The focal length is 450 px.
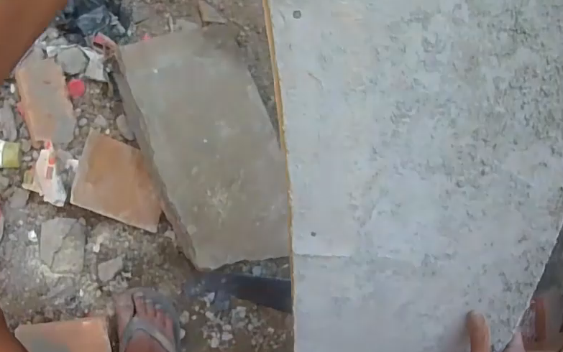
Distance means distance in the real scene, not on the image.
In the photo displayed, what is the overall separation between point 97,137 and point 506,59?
0.590 metres

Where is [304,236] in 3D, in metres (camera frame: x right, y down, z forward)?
(0.020, 0.052, 0.381)

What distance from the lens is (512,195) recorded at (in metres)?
0.316

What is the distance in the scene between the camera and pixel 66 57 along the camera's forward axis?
25.61 inches

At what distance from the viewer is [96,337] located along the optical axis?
1.991 ft

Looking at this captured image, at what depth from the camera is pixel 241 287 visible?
29.93 inches

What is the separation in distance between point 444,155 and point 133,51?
524 mm

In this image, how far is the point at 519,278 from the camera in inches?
13.95

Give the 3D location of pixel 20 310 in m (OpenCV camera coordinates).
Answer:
(-0.419, 0.217, 0.608)

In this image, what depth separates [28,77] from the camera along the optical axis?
601 mm

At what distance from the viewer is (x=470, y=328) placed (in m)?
0.386

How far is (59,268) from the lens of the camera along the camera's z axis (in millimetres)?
642

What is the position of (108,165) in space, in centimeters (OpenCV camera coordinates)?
(-27.0, -1.9, 66.0)

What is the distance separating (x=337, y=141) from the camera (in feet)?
1.072
